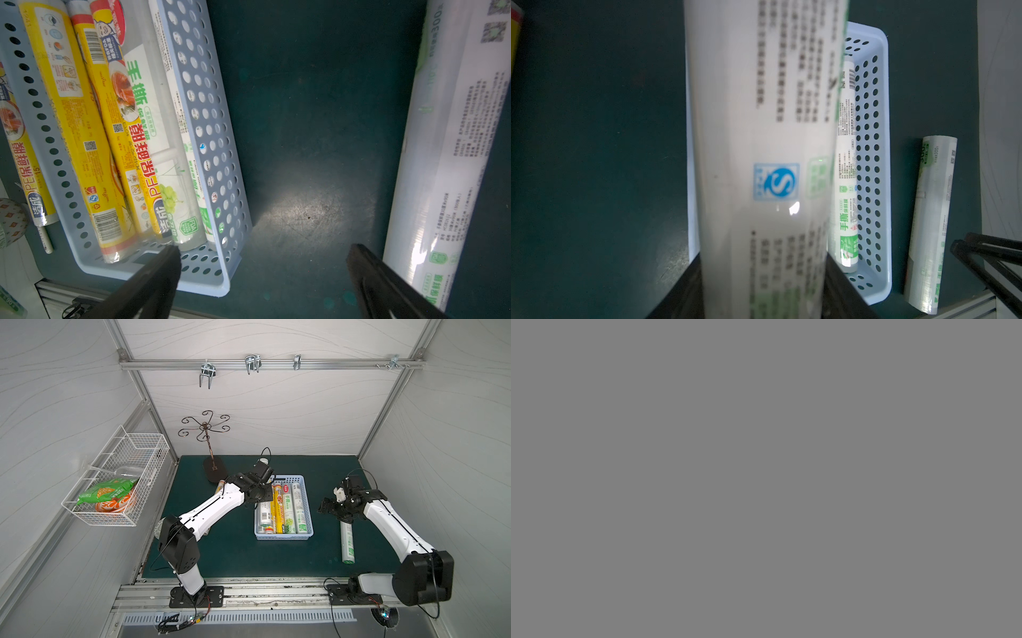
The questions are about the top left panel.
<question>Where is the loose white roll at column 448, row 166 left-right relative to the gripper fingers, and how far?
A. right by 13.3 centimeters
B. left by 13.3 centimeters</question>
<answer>A. right by 13.3 centimeters</answer>
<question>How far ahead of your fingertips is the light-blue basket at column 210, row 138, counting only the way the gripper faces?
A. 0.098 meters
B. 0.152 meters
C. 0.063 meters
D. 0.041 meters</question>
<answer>A. 0.098 meters</answer>
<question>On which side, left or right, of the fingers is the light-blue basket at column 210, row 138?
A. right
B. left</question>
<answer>B. left</answer>
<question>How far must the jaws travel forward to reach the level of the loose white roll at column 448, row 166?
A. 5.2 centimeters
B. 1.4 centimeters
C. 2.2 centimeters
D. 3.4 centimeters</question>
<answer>A. 5.2 centimeters</answer>
